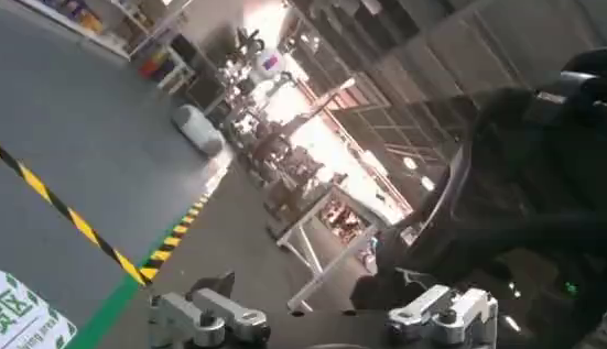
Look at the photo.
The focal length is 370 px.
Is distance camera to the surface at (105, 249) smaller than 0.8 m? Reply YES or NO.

NO

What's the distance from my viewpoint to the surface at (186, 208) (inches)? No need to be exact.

That's 88 in.

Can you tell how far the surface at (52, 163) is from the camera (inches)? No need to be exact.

51 in.

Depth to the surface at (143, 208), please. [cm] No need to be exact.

About 167 cm from the camera.

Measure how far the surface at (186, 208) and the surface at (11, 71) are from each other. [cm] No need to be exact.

I get 107 cm.

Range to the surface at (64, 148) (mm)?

The surface at (64, 148) sits about 1472 mm away.

